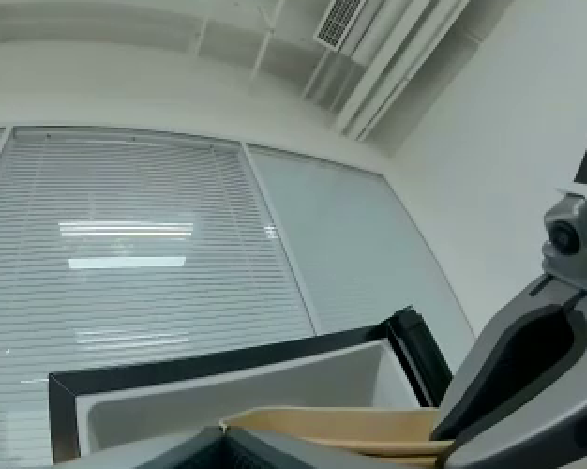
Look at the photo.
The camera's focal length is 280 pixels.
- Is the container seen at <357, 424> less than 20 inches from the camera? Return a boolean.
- True
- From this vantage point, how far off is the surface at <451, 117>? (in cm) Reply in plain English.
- From the viewpoint of this photo, the surface at <451, 117> is 189.1 centimeters away.
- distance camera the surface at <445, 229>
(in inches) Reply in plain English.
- In camera coordinates, the surface at <445, 229> has a depth of 72.0 inches.
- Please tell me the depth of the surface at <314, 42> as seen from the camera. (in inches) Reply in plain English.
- The surface at <314, 42> is at a depth of 82.0 inches.
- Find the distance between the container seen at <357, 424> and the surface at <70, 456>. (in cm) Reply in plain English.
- Going straight from the container seen at <357, 424> to the surface at <70, 456> covers 22.6 centimeters.
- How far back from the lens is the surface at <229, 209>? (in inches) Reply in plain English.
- The surface at <229, 209> has a depth from the camera of 43.7 inches.
